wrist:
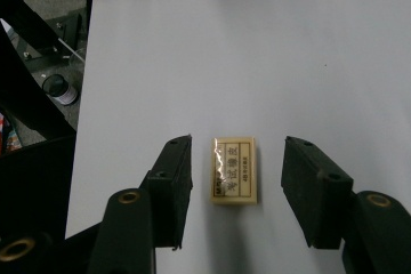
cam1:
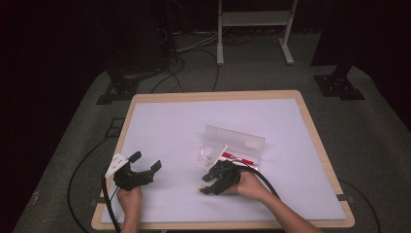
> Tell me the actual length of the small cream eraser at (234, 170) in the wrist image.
0.033 m.
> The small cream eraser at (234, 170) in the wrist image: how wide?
0.022 m.
